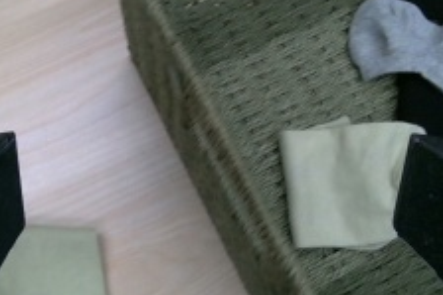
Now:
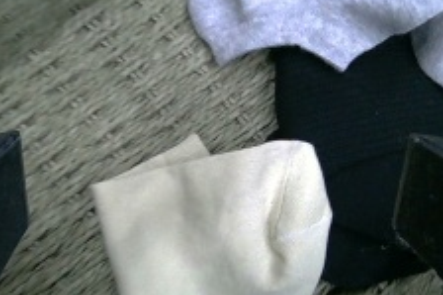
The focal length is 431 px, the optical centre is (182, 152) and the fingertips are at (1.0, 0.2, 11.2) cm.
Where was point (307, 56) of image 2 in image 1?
[423, 82]
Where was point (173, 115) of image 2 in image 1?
[330, 105]
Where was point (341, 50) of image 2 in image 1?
out of view
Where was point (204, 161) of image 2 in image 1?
[357, 126]
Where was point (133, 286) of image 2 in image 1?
[299, 196]
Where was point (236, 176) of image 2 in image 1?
[377, 137]
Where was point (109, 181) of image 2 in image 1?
[293, 130]
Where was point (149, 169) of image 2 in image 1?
[316, 129]
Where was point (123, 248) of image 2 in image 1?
[297, 171]
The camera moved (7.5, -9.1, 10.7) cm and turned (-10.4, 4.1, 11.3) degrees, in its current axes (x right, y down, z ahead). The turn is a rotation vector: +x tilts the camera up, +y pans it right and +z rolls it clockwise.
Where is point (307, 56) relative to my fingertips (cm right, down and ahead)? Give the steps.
Match in image 1: (423, 82)
Lens distortion: small
Corrected for the turn = (423, 82) rotated by (10.4, -4.1, -11.3) degrees = (370, -42)
Parallax in y = -42 - 56 = -98 px
Pixels from centre = -42 - 152 = -194 px
Depth = (focal length * move down - pixels from centre * move ahead) / parallax = (431 * (-9.1) - (-194) * 10.7) / (-98) = (-3922.1 - (-2075.8)) / (-98) = -1846.3 / (-98) = 18.8 cm
Right of the camera = (x - centre x) * depth / focal length = (307 - 182) * 18.8 / 431 = 5.5 cm
Down from the camera = (y - centre y) * depth / focal length = (56 - 152) * 18.8 / 431 = -4.2 cm
Offset = (right, down, depth) - fingertips = (5.5, -4.2, 18.8) - (1.0, 0.2, 11.2) = (4.5, -4.4, 7.6) cm
Between the fingers? no
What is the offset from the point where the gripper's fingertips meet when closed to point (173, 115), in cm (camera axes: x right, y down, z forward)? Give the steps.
Match in image 1: (330, 105)
Lens distortion: small
Corrected for the turn = (330, 105) rotated by (10.4, -4.1, -11.3) degrees = (282, -1)
Parallax in y = -1 - 115 = -116 px
Pixels from centre = -1 - 152 = -153 px
Depth = (focal length * move down - pixels from centre * move ahead) / parallax = (431 * (-9.1) - (-153) * 10.7) / (-116) = (-3922.1 - (-1637.1)) / (-116) = -2285 / (-116) = 19.7 cm
Right of the camera = (x - centre x) * depth / focal length = (173 - 182) * 19.7 / 431 = -0.4 cm
Down from the camera = (y - centre y) * depth / focal length = (115 - 152) * 19.7 / 431 = -1.7 cm
Offset = (right, down, depth) - fingertips = (-0.4, -1.7, 19.7) - (1.0, 0.2, 11.2) = (-1.4, -1.9, 8.5) cm
Between the fingers? no
